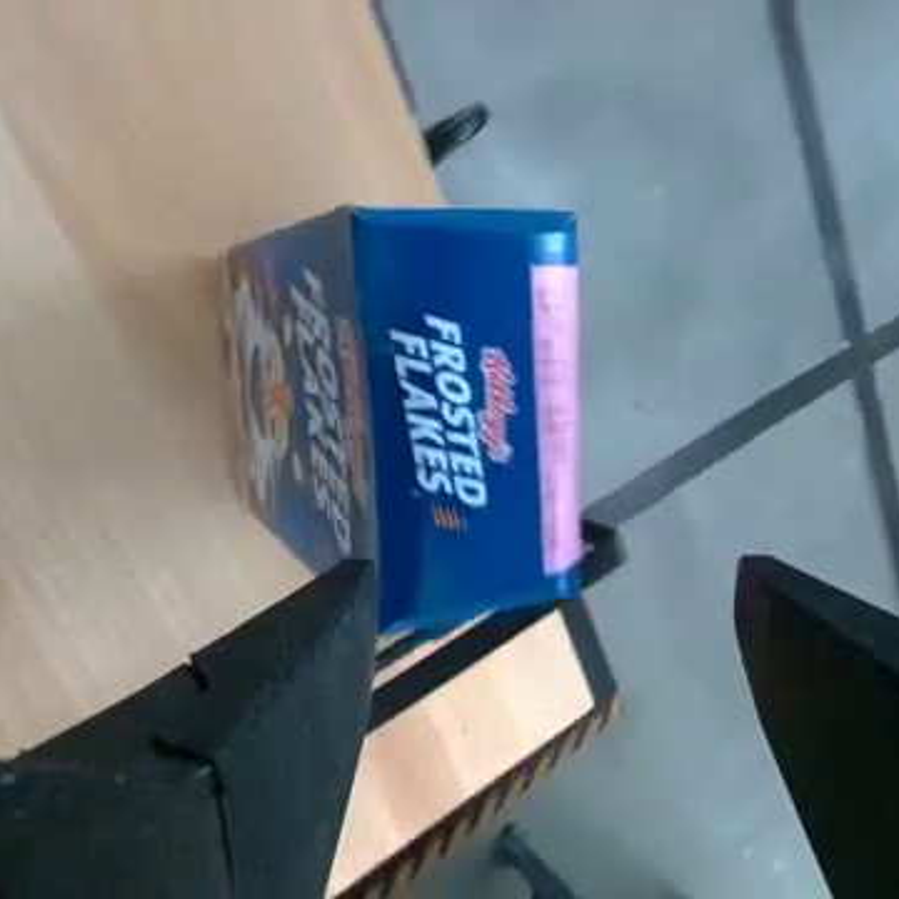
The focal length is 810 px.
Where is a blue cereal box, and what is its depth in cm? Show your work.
Pixel: (400, 310)
Edge pixels: (399, 210), (404, 627)
Apparent span = sqrt((404 - 399)^2 + (627 - 210)^2) = 417 px
True span: about 7.0 cm
Distance from the camera = focal length * true span / apparent span = 810 * 7.0 / 417 = 13.6 cm
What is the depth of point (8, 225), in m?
0.21
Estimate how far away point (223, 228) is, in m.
0.23
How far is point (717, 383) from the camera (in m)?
1.68
